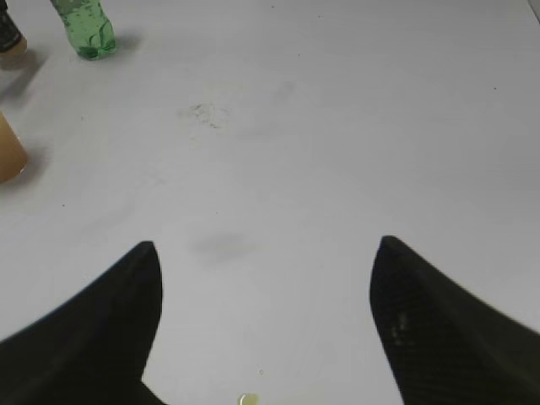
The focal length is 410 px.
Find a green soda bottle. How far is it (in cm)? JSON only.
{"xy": [89, 29], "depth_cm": 54.6}
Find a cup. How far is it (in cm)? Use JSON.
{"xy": [13, 158], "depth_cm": 43.6}
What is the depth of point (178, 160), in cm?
44.4
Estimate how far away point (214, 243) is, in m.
0.377
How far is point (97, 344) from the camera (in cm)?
7.5
